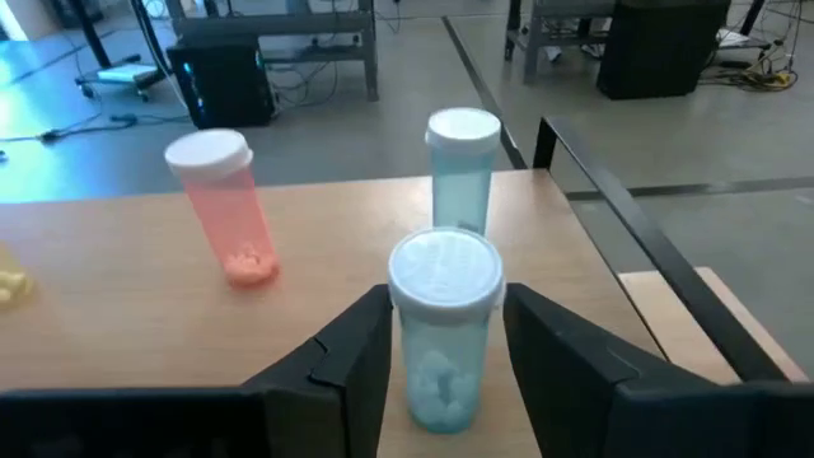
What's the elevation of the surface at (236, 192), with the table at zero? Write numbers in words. two inches
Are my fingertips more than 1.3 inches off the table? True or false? true
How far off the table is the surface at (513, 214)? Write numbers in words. zero inches
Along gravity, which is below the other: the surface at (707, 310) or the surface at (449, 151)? the surface at (707, 310)
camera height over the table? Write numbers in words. five inches
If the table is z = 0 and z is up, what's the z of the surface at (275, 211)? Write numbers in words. zero inches
